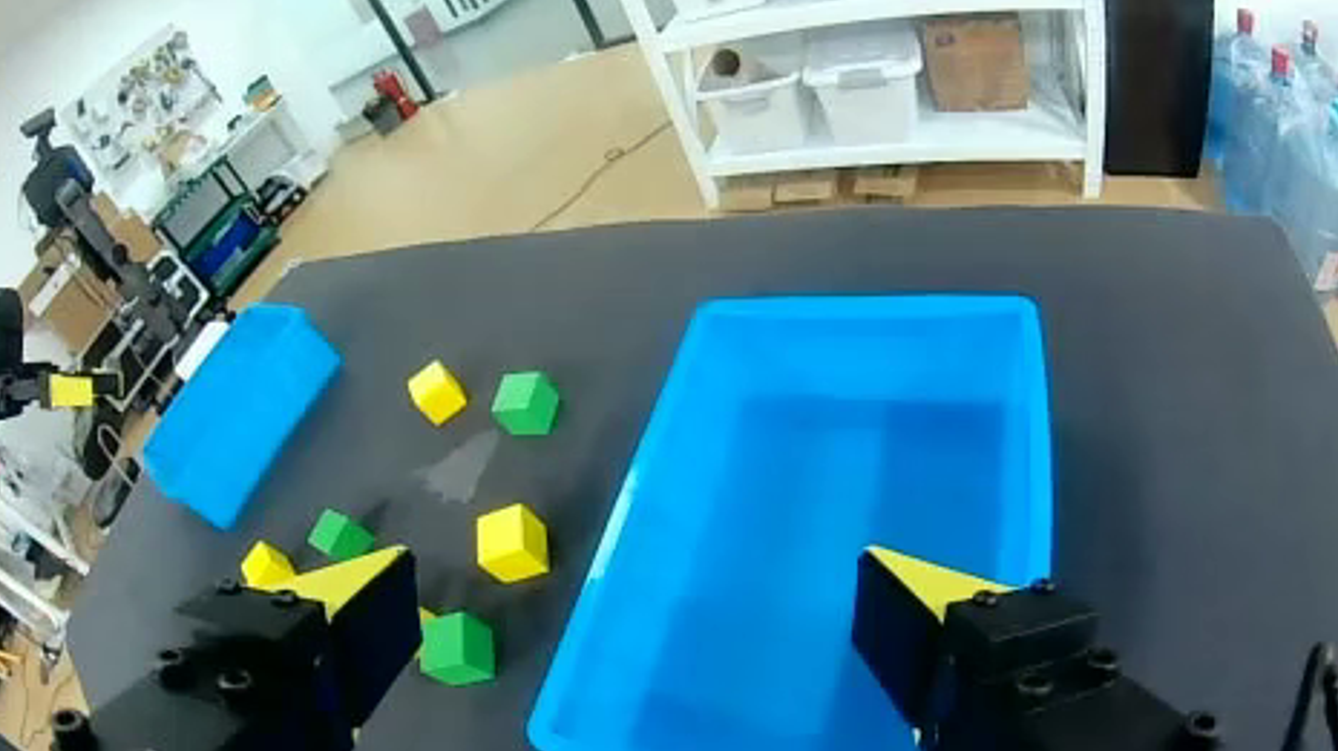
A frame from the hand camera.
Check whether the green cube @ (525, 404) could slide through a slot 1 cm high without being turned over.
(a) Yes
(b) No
b

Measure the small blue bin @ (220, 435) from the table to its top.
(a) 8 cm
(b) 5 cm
a

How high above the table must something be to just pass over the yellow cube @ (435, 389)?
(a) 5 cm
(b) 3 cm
b

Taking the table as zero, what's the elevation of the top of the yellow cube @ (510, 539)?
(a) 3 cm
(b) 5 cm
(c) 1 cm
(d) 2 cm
a

